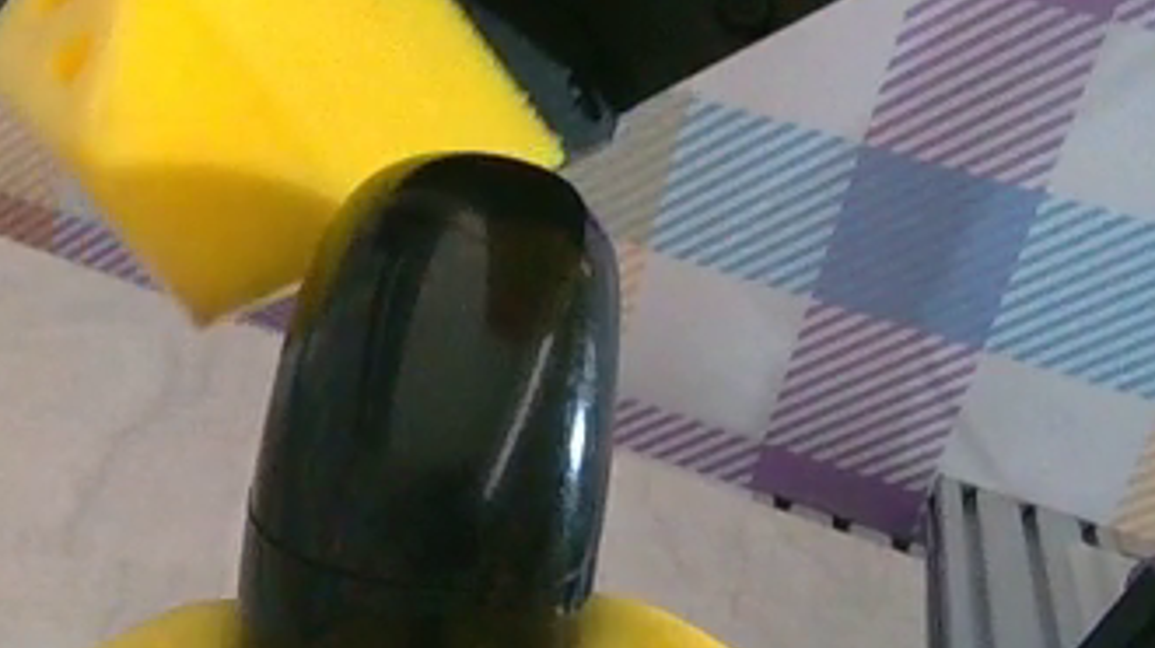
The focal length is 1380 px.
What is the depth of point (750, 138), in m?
0.70
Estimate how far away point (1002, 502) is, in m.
0.70
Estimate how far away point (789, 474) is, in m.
0.75
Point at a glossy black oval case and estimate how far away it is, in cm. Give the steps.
Position in the image: (435, 457)
Edges: (250, 507), (596, 562)
Span in the image = √((596 - 250)² + (562 - 507)²) = 350 px
Physical span ≈ 1.9 cm
Depth = focal length · physical span / span in the image = 1380 · 1.9 / 350 = 7.5 cm
